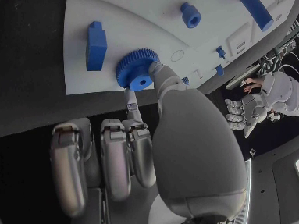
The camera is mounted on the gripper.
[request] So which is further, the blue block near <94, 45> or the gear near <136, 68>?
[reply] gear
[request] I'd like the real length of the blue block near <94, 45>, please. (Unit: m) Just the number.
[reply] 0.03
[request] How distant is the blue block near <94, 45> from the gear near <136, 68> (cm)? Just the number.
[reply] 7
